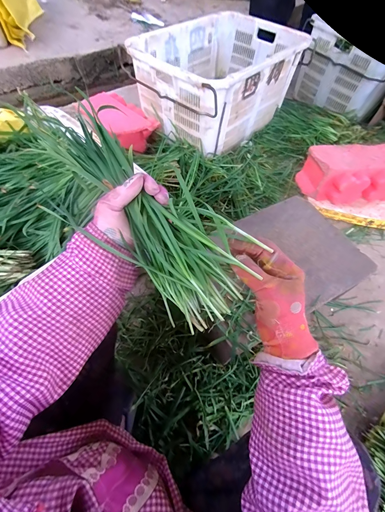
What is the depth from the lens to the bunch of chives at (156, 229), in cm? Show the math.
Edges: (32, 117), (238, 300)
Physical span across the view ≈ 35.3 cm
Apparent span = √((238 - 32)² + (300 - 117)²) = 276 px
Focal length ≈ 240 px
Depth = focal length × physical span / apparent span = 240 × 35.3 / 276 = 30.7 cm
